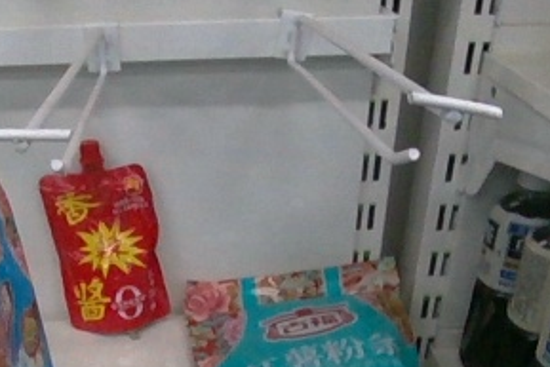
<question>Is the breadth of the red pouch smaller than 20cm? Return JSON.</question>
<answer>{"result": true}</answer>
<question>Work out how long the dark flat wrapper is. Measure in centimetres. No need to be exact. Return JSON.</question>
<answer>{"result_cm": null}</answer>
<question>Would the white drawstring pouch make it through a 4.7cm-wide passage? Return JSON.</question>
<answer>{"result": null}</answer>
